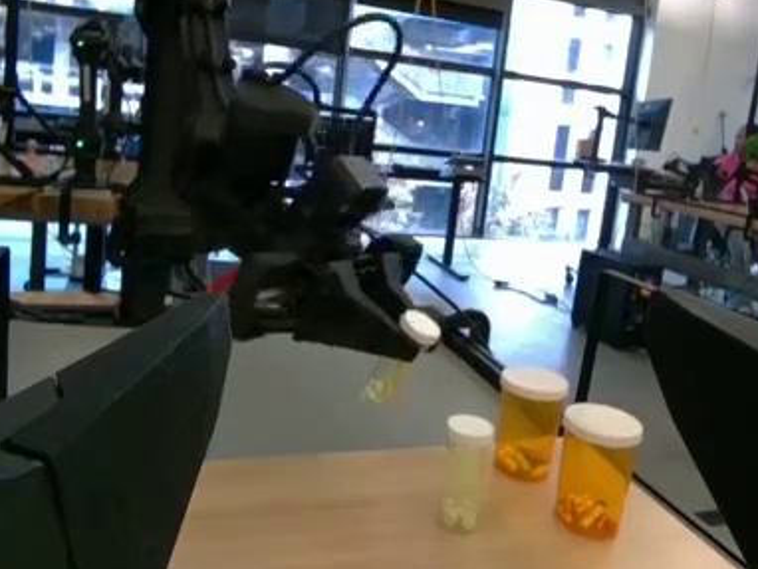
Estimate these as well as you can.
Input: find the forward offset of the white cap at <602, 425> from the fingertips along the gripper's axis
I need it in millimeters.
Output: Approx. 218 mm.
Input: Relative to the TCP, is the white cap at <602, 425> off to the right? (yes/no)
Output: yes
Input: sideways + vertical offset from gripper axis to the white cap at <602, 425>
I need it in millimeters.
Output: Right by 112 mm, down by 192 mm.
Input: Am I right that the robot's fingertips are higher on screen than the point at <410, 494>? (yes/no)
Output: Yes.
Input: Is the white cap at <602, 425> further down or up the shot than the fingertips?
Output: Down.
